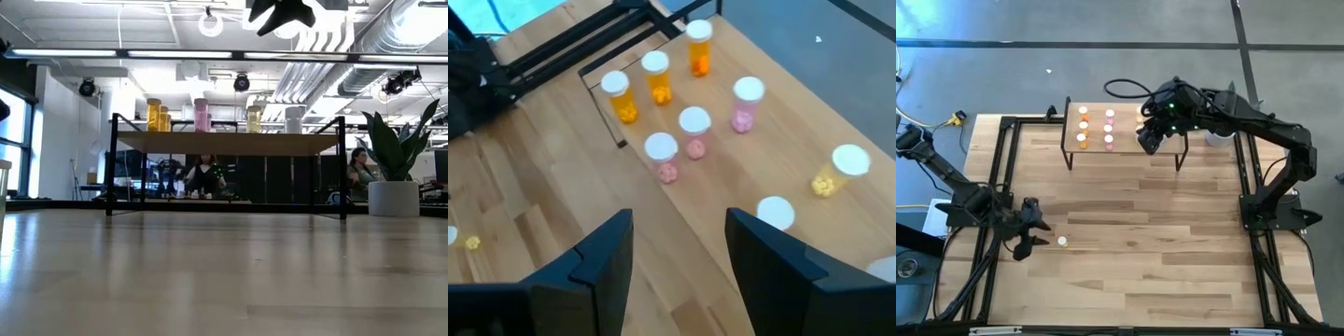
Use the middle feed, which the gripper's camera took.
**Between the white-capped bottle at 775,214 and pixel 788,30, how far is it, in m? Use a full sentence.**
distance from pixel 788,30 to the white-capped bottle at 775,214 is roughly 1.763 m

**Give me the range from the camera to the white-capped bottle at 775,214. (Unit: m) Use a full sentence.**
The camera sees the white-capped bottle at 775,214 at a depth of 0.227 m.

**Tell which is farther away: pixel 788,30 or pixel 656,258. Use a full sentence.**
Of pixel 788,30 and pixel 656,258, the more distant from the viewpoint is pixel 788,30.

**Nearer to camera: pixel 691,86, or pixel 462,225? Use a full sentence.**
In this photo, of pixel 691,86 and pixel 462,225, the one closer to the camera is pixel 691,86.

**Give me the direct distance from pixel 691,86 to pixel 462,225. (Unit: m) Use a full sentence.**
Pixel 462,225 lies at a distance from pixel 691,86 of about 0.424 m.

**Which one is closer to the lens, pixel 695,278 or pixel 816,51, in this image? Use a full sentence.**
In this photo, of pixel 695,278 and pixel 816,51, the one closer to the camera is pixel 695,278.

